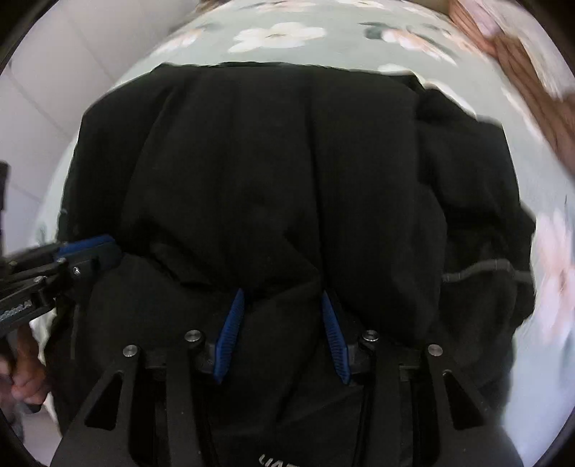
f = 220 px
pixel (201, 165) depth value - 99 mm
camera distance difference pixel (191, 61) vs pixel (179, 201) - 174 mm
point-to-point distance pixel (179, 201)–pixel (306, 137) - 70 mm
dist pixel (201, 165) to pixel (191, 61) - 356 mm
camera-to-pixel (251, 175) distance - 95 mm
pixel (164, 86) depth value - 102 mm
